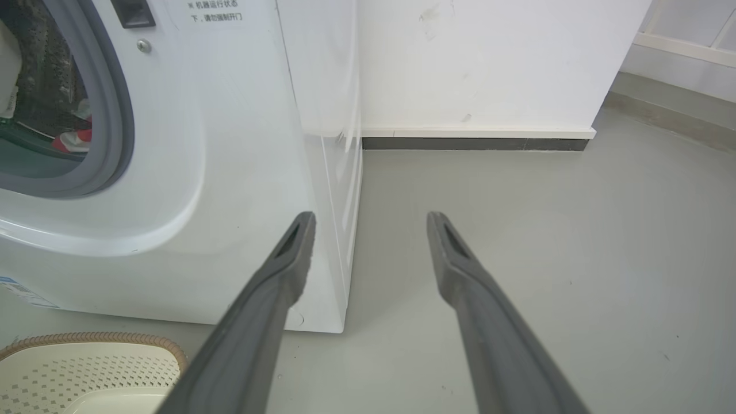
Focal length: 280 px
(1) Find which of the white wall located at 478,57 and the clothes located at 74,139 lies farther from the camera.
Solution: white wall
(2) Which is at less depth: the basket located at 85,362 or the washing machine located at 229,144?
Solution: washing machine
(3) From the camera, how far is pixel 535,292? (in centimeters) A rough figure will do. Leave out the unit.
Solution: 54
